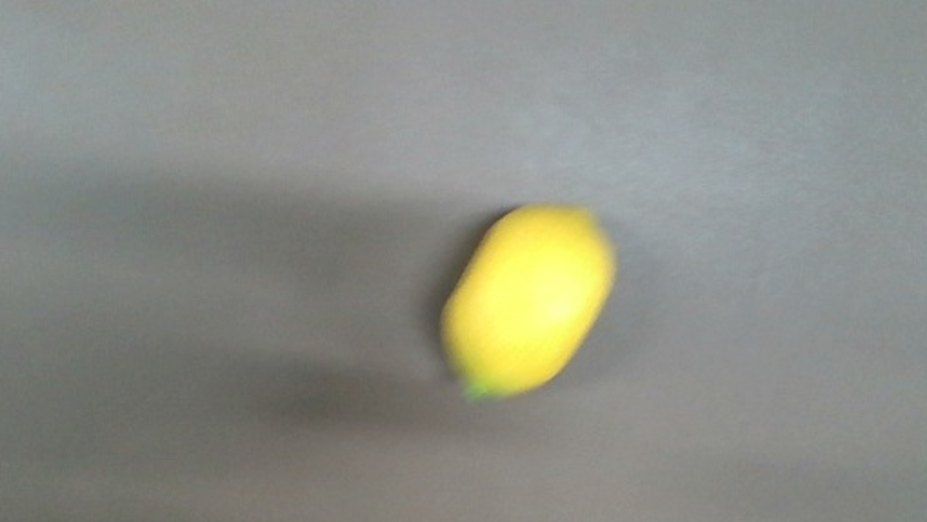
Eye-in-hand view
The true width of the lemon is 5.8 cm.
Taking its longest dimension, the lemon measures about 9.2 cm.
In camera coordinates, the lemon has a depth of 27.3 cm.
